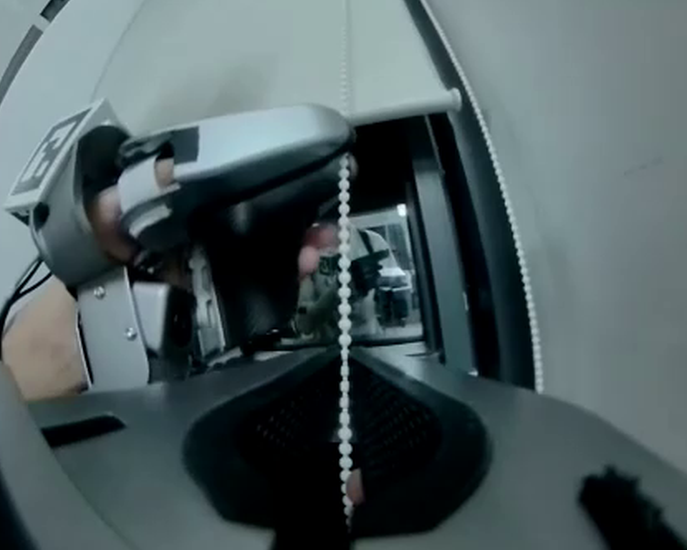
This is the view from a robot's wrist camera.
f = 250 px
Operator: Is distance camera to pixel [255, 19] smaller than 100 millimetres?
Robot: No
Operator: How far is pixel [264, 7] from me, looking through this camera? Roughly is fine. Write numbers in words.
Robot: Two hundred fifty-five millimetres
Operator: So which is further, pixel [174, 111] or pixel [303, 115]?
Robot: Pixel [174, 111]
